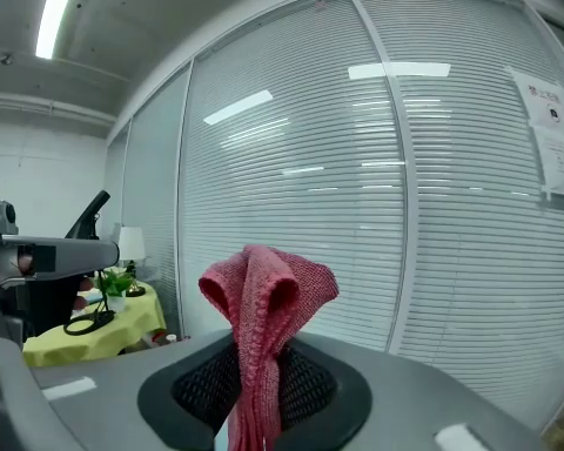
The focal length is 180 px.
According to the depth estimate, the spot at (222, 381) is 6.5 centimetres from the camera.
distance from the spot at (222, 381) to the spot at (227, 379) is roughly 0.5 centimetres
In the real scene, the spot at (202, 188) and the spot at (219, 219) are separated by 21.7 centimetres, point to point.
